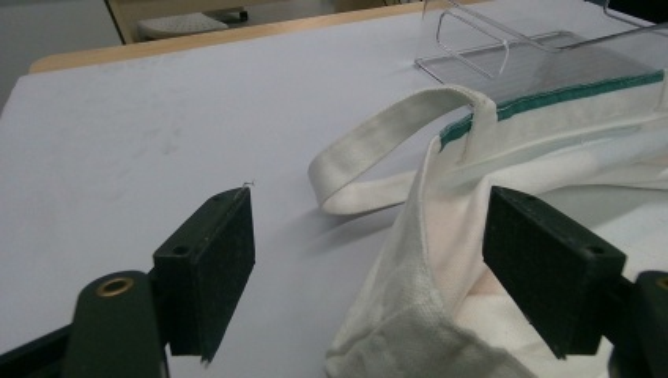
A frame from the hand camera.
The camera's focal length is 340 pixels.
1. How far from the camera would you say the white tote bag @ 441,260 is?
16.7 cm.
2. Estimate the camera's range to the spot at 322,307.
18.0 cm.
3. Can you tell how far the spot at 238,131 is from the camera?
28.7 cm.
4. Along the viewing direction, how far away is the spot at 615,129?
22.0 cm.
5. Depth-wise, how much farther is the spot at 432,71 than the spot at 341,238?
14.9 cm.
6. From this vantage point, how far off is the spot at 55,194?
23.2 cm.
